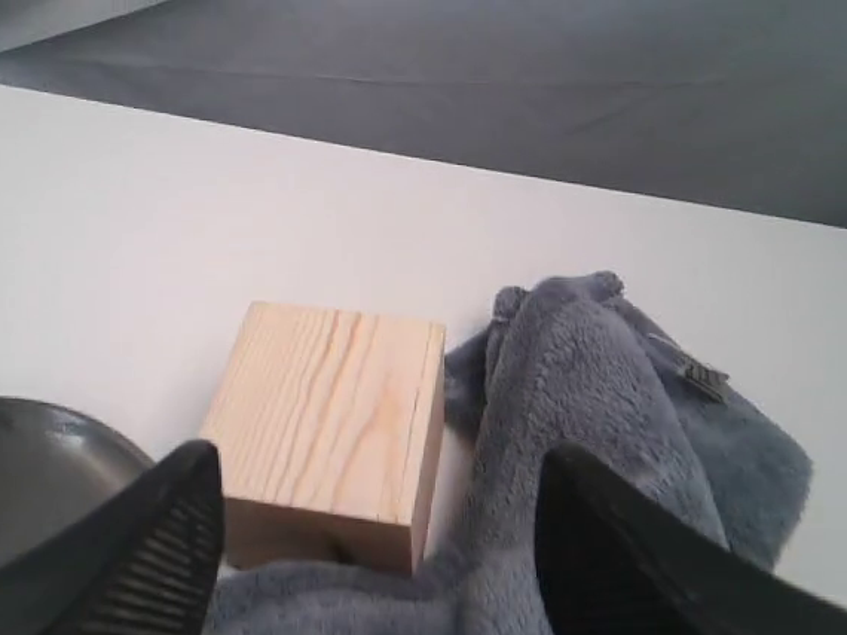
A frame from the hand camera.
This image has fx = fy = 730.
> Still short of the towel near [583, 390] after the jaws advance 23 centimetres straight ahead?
No.
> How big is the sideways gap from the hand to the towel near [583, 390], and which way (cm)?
Right by 8.2 centimetres.
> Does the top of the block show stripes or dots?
Stripes
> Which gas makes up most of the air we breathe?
Nitrogen
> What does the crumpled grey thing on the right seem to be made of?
Soft, fluffy fabric
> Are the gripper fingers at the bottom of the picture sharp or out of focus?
Out of focus
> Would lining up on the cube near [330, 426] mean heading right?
No.
